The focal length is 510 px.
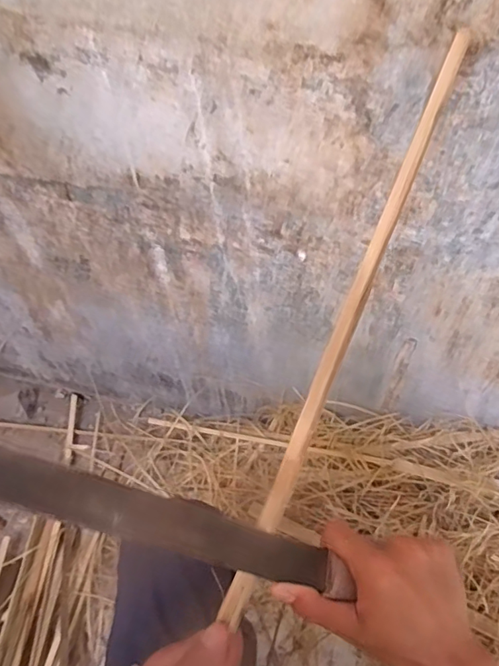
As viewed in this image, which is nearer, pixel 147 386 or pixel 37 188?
pixel 37 188

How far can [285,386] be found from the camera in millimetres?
1016

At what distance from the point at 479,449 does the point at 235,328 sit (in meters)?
0.492

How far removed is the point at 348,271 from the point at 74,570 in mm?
752

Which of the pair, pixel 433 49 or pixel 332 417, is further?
pixel 332 417

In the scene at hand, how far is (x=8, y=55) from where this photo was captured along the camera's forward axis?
2.324ft

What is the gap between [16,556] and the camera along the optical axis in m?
0.983

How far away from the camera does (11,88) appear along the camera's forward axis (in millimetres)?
741

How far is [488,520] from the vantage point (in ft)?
2.571

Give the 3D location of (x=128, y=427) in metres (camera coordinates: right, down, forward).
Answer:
(-0.267, 0.221, 1.177)

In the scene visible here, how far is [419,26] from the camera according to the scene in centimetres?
53.2

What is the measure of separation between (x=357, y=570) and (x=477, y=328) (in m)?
0.539

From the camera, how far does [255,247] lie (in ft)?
2.604

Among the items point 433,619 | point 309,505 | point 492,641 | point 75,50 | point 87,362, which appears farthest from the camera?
point 87,362

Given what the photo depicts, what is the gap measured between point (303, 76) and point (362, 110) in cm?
7.3

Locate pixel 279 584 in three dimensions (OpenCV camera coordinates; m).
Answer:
(0.020, 0.171, 0.325)

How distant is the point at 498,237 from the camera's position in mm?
650

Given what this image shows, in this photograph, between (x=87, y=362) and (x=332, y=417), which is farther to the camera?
(x=87, y=362)

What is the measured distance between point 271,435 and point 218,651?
0.741m

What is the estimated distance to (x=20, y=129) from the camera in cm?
78.1

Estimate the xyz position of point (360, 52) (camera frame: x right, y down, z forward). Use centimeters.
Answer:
(11.8, -27.9, 56.8)

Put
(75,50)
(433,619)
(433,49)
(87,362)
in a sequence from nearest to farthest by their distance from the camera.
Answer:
(433,619) < (433,49) < (75,50) < (87,362)

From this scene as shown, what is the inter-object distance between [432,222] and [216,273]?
34.9 centimetres
